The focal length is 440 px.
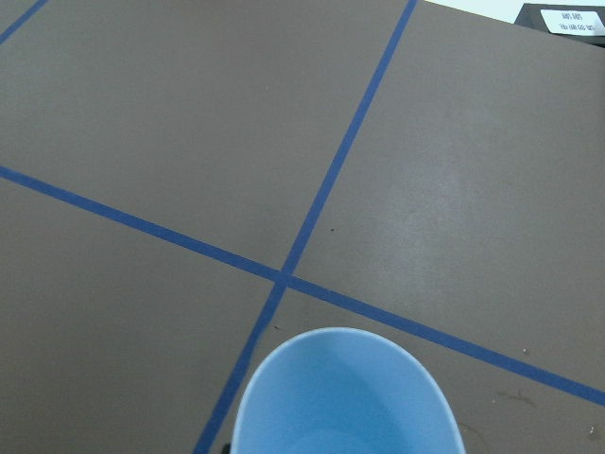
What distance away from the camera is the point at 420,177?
40.4 centimetres

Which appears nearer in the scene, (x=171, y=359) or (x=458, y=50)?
(x=171, y=359)

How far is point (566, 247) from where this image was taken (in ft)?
1.221

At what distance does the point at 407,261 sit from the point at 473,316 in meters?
0.065

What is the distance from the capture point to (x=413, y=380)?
0.144 meters

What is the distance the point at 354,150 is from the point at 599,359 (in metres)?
0.261

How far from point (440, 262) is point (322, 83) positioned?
0.224 m

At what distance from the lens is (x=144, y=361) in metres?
0.315

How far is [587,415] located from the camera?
0.306 metres

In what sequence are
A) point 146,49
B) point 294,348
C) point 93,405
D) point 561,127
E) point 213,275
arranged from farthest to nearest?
point 146,49
point 561,127
point 213,275
point 93,405
point 294,348

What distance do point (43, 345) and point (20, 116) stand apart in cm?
23.7

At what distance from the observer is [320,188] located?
0.394m

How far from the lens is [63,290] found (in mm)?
340

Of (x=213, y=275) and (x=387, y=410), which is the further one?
(x=213, y=275)

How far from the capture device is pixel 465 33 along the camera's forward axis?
1.655 feet

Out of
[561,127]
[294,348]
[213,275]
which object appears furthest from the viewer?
[561,127]

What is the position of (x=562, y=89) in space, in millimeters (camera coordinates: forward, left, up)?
(466, -279, 146)

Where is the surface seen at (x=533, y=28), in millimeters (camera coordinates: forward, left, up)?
(567, -301, 256)

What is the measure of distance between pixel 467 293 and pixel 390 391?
220 mm

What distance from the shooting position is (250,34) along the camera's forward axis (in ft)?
1.614

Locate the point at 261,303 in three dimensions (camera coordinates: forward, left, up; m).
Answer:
(0.340, 0.032, -0.061)

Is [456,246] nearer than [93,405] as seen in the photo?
No

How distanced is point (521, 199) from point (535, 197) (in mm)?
14
